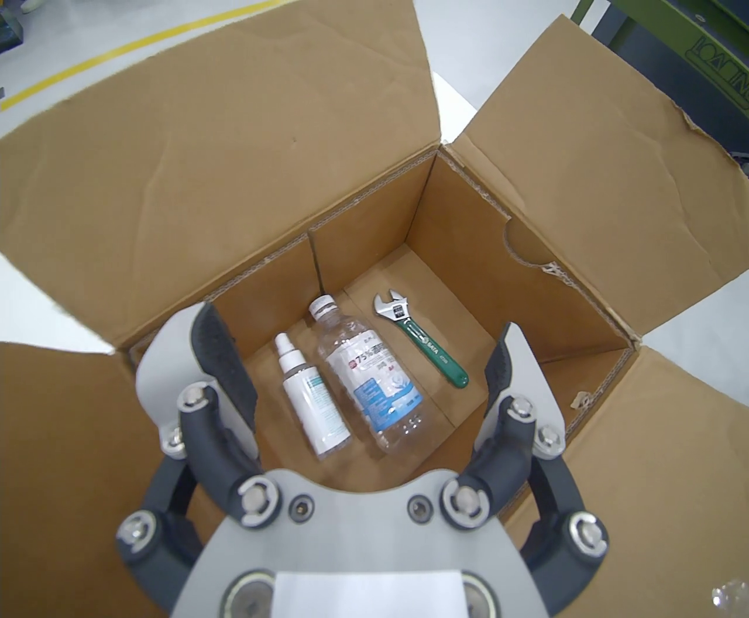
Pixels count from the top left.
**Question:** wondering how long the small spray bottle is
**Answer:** It comes to about 13.6 centimeters.

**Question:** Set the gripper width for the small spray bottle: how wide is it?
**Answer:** Around 3.8 centimeters, I'd say.

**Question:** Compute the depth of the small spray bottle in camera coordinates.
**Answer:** That's 27.2 centimeters.

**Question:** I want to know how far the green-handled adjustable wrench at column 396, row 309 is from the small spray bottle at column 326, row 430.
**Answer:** Looks like 16.1 centimeters.

